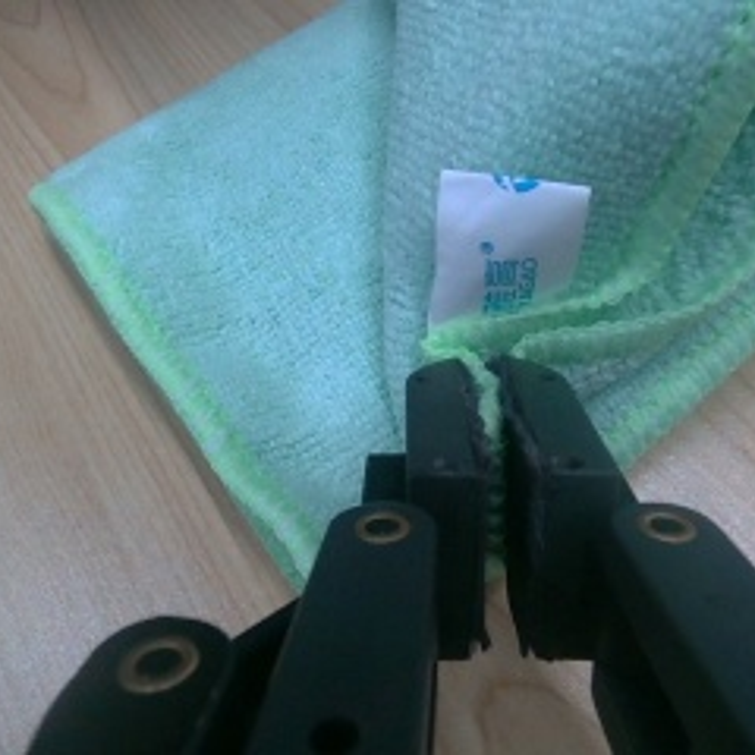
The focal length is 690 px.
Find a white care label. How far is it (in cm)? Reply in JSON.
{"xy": [511, 218], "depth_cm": 9.4}
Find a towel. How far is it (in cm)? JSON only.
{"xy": [237, 218], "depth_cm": 14.0}
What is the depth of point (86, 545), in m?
0.12
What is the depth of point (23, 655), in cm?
11.5
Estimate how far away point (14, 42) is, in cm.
19.2
